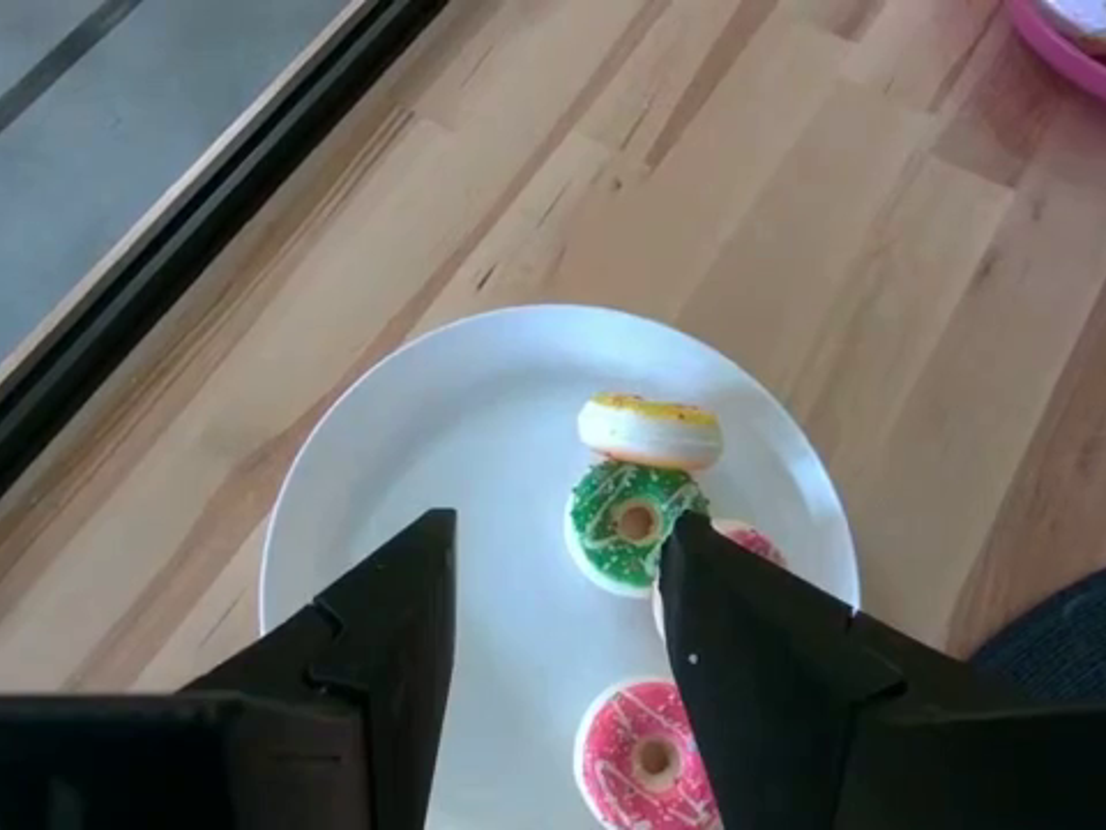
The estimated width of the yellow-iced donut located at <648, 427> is 0.022 m.
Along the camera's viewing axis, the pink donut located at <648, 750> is 0.237 m out.
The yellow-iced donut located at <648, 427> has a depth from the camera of 0.259 m.
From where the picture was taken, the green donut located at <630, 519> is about 0.267 m away.
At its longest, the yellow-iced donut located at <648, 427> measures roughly 0.052 m.
